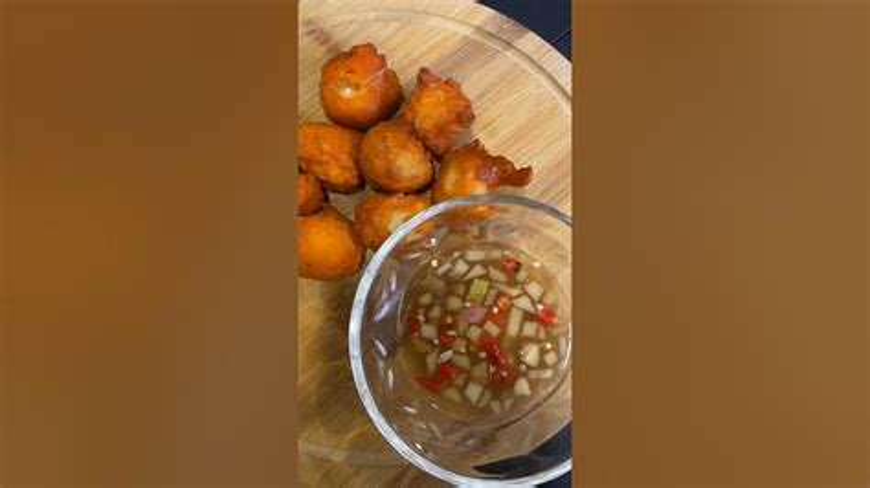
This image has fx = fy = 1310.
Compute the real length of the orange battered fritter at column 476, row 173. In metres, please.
Probably 0.042 meters.
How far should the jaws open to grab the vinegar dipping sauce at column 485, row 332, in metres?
Around 0.082 meters, I'd say.
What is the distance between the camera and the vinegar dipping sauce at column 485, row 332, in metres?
Its depth is about 0.595 meters.
